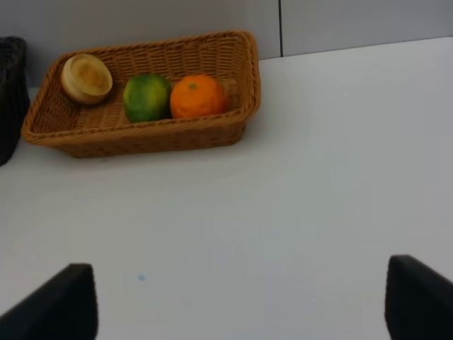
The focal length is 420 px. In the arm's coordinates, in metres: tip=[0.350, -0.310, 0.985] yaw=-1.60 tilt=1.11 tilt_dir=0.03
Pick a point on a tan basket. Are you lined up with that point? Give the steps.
Tan basket: pixel (141, 138)
Going straight down, the gripper lands: below the picture
Gap right in the picture: about -0.134 m
Gap up in the picture: about 0.321 m
Picture right, in the arm's axes = (cos(yaw), sin(yaw)) = (cos(-1.60), sin(-1.60)) = (-0.029, -1.000)
Picture up, in the arm's axes = (-sin(yaw), cos(yaw)) = (1.000, -0.029)
Move = gap right * picture right + gap up * picture up = -0.134 * (-0.029, -1.000) + 0.321 * (1.000, -0.029) = (0.325, 0.125) m
New position = tip + move = (0.350, -0.310) + (0.325, 0.125) = (0.675, -0.185) m
Distance to move = sqrt(0.325^2 + 0.125^2) = 0.348 m
Lined up (within 0.02 m)? 0.348 >= 0.02, so no
